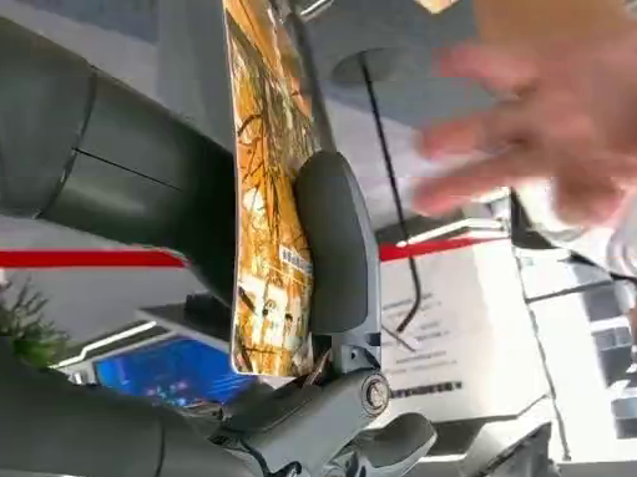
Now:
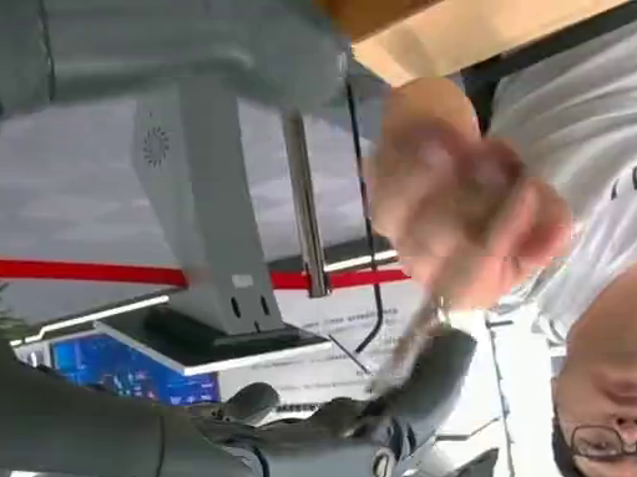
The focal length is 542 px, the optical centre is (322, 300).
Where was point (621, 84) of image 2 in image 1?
out of view
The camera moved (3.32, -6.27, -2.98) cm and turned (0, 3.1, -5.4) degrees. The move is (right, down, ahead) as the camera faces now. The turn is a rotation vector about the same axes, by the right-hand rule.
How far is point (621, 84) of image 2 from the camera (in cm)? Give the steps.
In image 1: out of view, so can't triangulate
Depth by eye ≈ 71.4 cm
